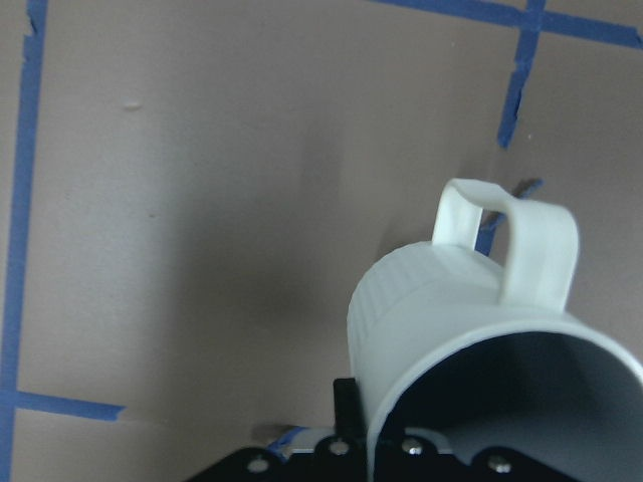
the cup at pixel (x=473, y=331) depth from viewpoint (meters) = 0.127
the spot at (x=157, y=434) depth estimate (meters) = 0.260
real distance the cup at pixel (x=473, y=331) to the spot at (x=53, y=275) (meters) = 0.218
